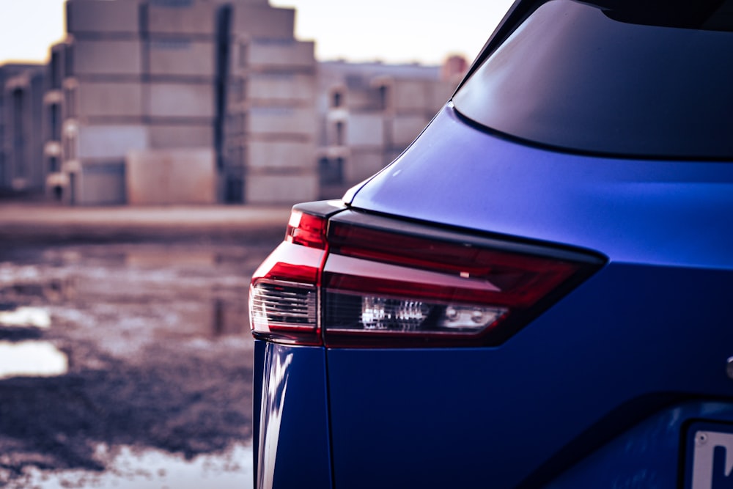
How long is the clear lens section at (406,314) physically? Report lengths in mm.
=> about 250 millimeters
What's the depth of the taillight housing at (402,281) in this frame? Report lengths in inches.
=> about 75.0 inches
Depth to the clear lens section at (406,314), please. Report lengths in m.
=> about 1.905 meters
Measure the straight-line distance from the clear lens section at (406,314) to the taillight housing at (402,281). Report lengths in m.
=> about 0.047 meters
